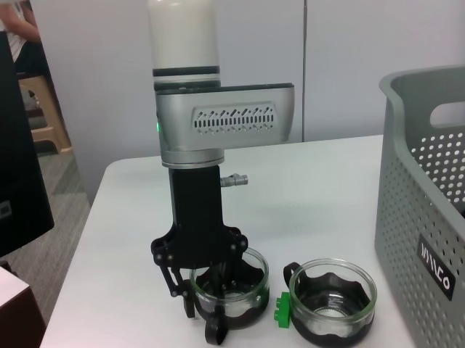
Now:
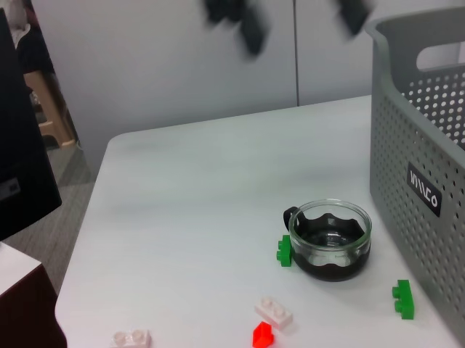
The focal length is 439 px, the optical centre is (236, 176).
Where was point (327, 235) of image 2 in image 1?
[328, 295]
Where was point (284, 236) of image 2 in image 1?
[283, 293]
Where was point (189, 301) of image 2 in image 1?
out of view
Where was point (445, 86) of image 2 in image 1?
[458, 143]
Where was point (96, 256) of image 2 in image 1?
[84, 300]
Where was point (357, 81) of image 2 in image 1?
[364, 119]
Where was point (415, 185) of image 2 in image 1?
[425, 260]
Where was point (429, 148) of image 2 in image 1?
[444, 228]
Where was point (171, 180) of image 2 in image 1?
[168, 217]
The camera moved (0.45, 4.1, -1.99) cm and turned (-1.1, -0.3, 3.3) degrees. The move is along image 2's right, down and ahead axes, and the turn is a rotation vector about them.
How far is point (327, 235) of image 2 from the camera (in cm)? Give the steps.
In image 1: (328, 295)
Lens distortion: small
Without the rotation = (328, 295) rotated by (1.1, 0.3, -3.3) degrees = (336, 281)
Disparity in y = 281 - 235 = 46 px
Pixels from centre = 281 - 176 = 105 px
Depth = (focal length * move down - pixels from centre * move ahead) / disparity = (439 * 4.1 - 105 * (-1.99)) / 46 = (1799.9 - (-208.95)) / 46 = 2008.85 / 46 = 43.7 cm
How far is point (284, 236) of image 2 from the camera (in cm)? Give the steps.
In image 1: (283, 293)
Lens distortion: small
Without the rotation = (283, 293) rotated by (1.1, 0.3, -3.3) degrees = (291, 281)
Disparity in y = 281 - 236 = 45 px
Pixels from centre = 281 - 176 = 105 px
Depth = (focal length * move down - pixels from centre * move ahead) / disparity = (439 * 4.1 - 105 * (-1.99)) / 45 = (1799.9 - (-208.95)) / 45 = 2008.85 / 45 = 44.6 cm
